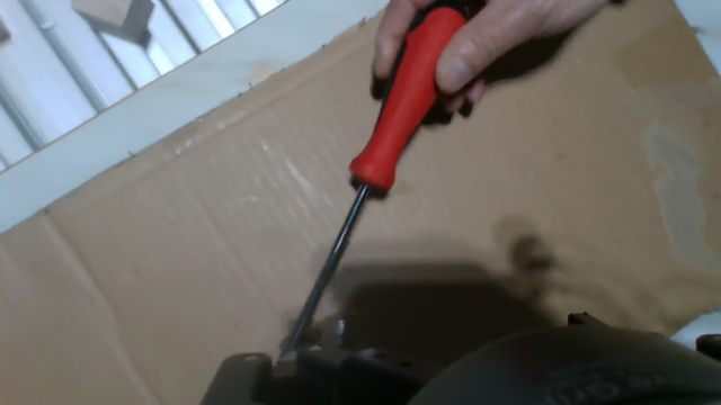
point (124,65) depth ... 32.3 centimeters
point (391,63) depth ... 28.6 centimeters
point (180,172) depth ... 31.7 centimeters
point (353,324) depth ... 32.5 centimeters
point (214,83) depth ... 32.4 centimeters
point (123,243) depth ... 31.1 centimeters
